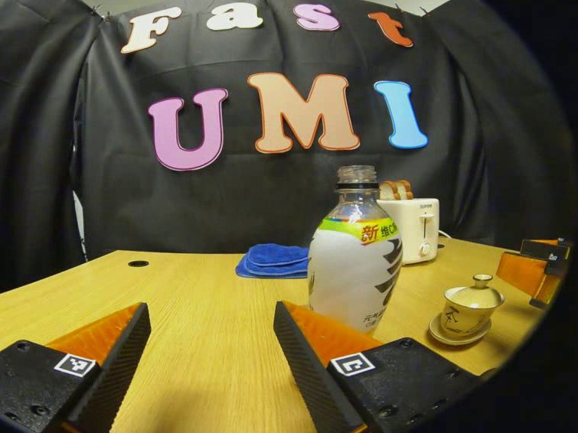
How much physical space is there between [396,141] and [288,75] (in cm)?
46.6

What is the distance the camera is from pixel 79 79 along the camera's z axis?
55.7 cm

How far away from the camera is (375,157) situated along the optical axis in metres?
0.810

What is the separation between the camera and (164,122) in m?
0.690

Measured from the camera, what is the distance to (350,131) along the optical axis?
0.789m

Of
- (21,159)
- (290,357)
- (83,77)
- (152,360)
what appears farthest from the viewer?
(83,77)

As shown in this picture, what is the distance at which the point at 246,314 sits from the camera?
1.088ft

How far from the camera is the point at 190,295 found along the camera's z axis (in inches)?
15.14

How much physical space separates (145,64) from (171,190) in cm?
58.4

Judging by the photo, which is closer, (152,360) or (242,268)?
(152,360)

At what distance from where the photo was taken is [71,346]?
6.3 centimetres

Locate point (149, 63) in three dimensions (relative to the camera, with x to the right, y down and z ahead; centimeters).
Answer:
(-47.5, -66.1, 63.8)

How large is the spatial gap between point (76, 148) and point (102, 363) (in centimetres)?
94.9

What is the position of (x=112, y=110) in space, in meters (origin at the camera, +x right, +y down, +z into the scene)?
(-0.611, -0.440, 0.630)

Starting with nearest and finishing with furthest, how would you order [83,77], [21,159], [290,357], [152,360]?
1. [290,357]
2. [152,360]
3. [21,159]
4. [83,77]

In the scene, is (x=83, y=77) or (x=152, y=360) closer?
(x=152, y=360)

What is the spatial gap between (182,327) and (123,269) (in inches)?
12.71

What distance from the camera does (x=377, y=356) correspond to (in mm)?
84

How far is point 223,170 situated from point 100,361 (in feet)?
2.397

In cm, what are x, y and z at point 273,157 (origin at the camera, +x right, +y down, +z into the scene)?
(-4.3, -21.0, 76.0)

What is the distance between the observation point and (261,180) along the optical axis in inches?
30.04

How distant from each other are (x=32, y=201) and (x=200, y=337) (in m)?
0.779

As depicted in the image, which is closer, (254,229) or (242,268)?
(242,268)
